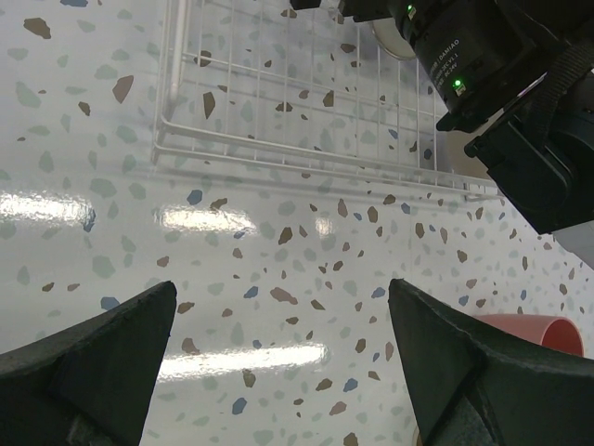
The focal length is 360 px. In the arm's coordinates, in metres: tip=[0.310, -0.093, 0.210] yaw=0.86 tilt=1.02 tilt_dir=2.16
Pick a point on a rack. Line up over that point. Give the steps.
Rack: at (269, 85)
Where the gripper would land: (203, 276)
Offset right in the image: about 0.061 m
Offset up in the image: about 0.195 m
Image right, in the arm's axes = (cos(yaw), sin(yaw)) = (cos(0.86), sin(0.86)) = (0.652, 0.758)
Image up, in the arm's axes = (-sin(yaw), cos(yaw)) = (-0.758, 0.652)
Move = offset right * image right + offset up * image up = 0.061 * (0.652, 0.758) + 0.195 * (-0.758, 0.652) = (-0.108, 0.173) m
Goal = tip + move = (0.310, -0.093) + (-0.108, 0.173) = (0.202, 0.080) m
Distance to move = sqrt((-0.108)^2 + 0.173^2) = 0.204 m
Lined up already (within 0.02 m)? 0.204 >= 0.02, so no
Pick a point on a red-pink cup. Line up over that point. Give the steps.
Red-pink cup: at (551, 332)
Where the gripper would land: (203, 276)
Offset right in the image: about 0.375 m
Offset up in the image: about -0.064 m
Image right, in the arm's axes = (cos(yaw), sin(yaw)) = (cos(0.86), sin(0.86)) = (0.652, 0.758)
Image up, in the arm's axes = (-sin(yaw), cos(yaw)) = (-0.758, 0.652)
Move = offset right * image right + offset up * image up = 0.375 * (0.652, 0.758) + (-0.064) * (-0.758, 0.652) = (0.293, 0.243) m
Goal = tip + move = (0.310, -0.093) + (0.293, 0.243) = (0.603, 0.150) m
Distance to move = sqrt(0.293^2 + 0.243^2) = 0.381 m
Lined up already (within 0.02 m)? 0.381 >= 0.02, so no
